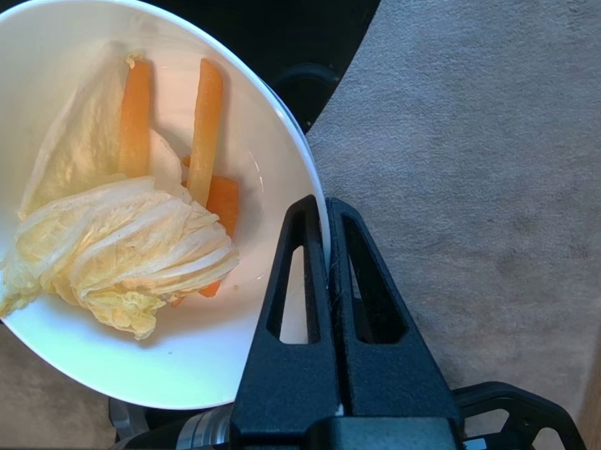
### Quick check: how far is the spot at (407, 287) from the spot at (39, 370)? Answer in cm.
89.2 cm

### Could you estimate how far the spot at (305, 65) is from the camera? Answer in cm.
30.9 cm

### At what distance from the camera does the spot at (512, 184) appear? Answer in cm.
75.7 cm

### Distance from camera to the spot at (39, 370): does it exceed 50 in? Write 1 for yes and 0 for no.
0

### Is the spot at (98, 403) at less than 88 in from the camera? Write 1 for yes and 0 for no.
1

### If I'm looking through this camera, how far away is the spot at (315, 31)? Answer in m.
0.301 m

